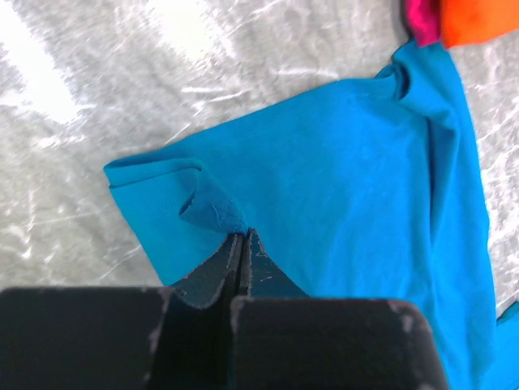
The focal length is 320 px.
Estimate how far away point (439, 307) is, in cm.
32.6
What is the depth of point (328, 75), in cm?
20.6
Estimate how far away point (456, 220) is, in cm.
28.7
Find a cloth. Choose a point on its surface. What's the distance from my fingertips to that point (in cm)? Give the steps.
Where the fingertips would meet: pixel (245, 234), depth ~ 14.9 cm
Cloth: pixel (422, 12), depth ~ 18.7 cm
Ahead = object depth - fingertip depth = 18.7 - 14.9 = 3.8 cm
Right of the fingertips ~ 10.4 cm
Down from the fingertips ~ -12.7 cm
Distance = sqrt(ahead**2 + right**2 + down**2) = sqrt(3.8**2 + 10.4**2 + (-12.7)**2) = 16.8 cm
